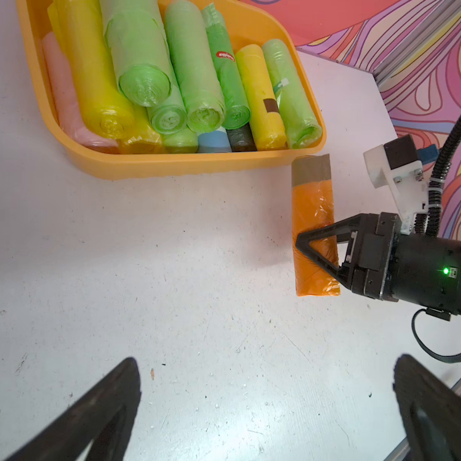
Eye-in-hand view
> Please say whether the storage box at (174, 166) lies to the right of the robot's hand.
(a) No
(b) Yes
(a)
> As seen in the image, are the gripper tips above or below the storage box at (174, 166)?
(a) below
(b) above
(a)
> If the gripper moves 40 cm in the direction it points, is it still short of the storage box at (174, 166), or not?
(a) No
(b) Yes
(a)
